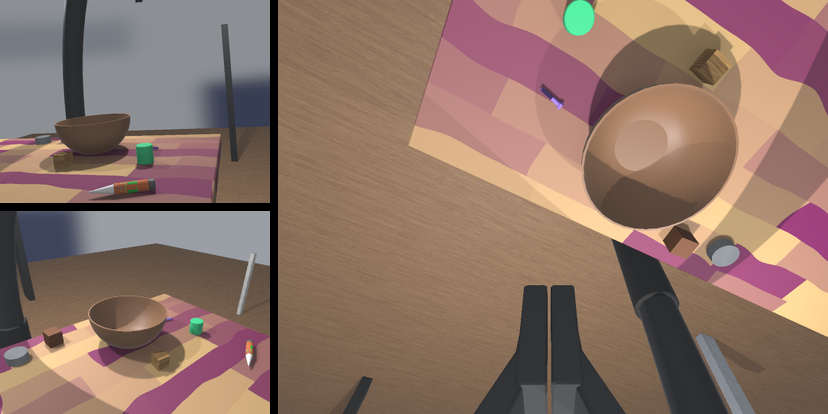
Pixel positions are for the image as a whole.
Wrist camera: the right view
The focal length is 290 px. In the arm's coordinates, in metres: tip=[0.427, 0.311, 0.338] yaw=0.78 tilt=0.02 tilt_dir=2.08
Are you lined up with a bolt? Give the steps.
Bolt: at (552, 98)
Where the gripper would land: (547, 100)
Gap right in the picture ≈ 0.007 m
Gap up in the picture ≈ 0.004 m
Picture right, in the arm's axes = (cos(yaw), sin(yaw)) = (cos(0.78), sin(0.78)) = (0.711, 0.703)
Picture up, in the arm's axes = (-sin(yaw), cos(yaw)) = (-0.703, 0.711)
Move = gap right × picture right + gap up × picture up = 0.007 × (0.711, 0.703) + 0.004 × (-0.703, 0.711) = (0.002, 0.008) m
Target = tip + move = (0.427, 0.311) + (0.002, 0.008) = (0.429, 0.319) m
Length of the move = √(0.002² + 0.008²) = 0.008 m
Lined up (within 0.02 m)? 0.008 < 0.02, so yes
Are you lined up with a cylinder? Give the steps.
Cylinder: at (578, 18)
Where the gripper would land: (547, 100)
Gap right in the picture ≈ 0.035 m
Gap up in the picture ≈ 0.095 m
Picture right, in the arm's axes = (cos(yaw), sin(yaw)) = (cos(0.78), sin(0.78)) = (0.711, 0.703)
Picture up, in the arm's axes = (-sin(yaw), cos(yaw)) = (-0.703, 0.711)
Move = gap right × picture right + gap up × picture up = 0.035 × (0.711, 0.703) + 0.095 × (-0.703, 0.711) = (-0.042, 0.092) m
Target = tip + move = (0.427, 0.311) + (-0.042, 0.092) = (0.385, 0.403) m
Length of the move = √((-0.042)² + 0.092²) = 0.101 m
Lined up (within 0.02 m)? 0.101 ≥ 0.02, so no
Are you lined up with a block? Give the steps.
Block: at (710, 66)
Where the gripper would land: (547, 100)
Gap right in the picture ≈ 0.203 m
Gap up in the picture ≈ 0.047 m
Picture right, in the arm's axes = (cos(yaw), sin(yaw)) = (cos(0.78), sin(0.78)) = (0.711, 0.703)
Picture up, in the arm's axes = (-sin(yaw), cos(yaw)) = (-0.703, 0.711)
Move = gap right × picture right + gap up × picture up = 0.203 × (0.711, 0.703) + 0.047 × (-0.703, 0.711) = (0.111, 0.176) m
Target = tip + move = (0.427, 0.311) + (0.111, 0.176) = (0.538, 0.487) m
Length of the move = √(0.111² + 0.176²) = 0.208 m
Lined up (within 0.02 m)? 0.208 ≥ 0.02, so no
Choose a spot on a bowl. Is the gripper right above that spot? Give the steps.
Bowl: at (659, 156)
Where the gripper would land: (547, 100)
Gap right in the picture ≈ 0.172 m
Gap up in the picture ≈ -0.080 m
Picture right, in the arm's axes = (cos(yaw), sin(yaw)) = (cos(0.78), sin(0.78)) = (0.711, 0.703)
Picture up, in the arm's axes = (-sin(yaw), cos(yaw)) = (-0.703, 0.711)
Move = gap right × picture right + gap up × picture up = 0.172 × (0.711, 0.703) + (-0.080) × (-0.703, 0.711) = (0.179, 0.064) m
Target = tip + move = (0.427, 0.311) + (0.179, 0.064) = (0.606, 0.375) m
Length of the move = √(0.179² + 0.064²) = 0.190 m
Lined up (within 0.02 m)? 0.190 ≥ 0.02, so no
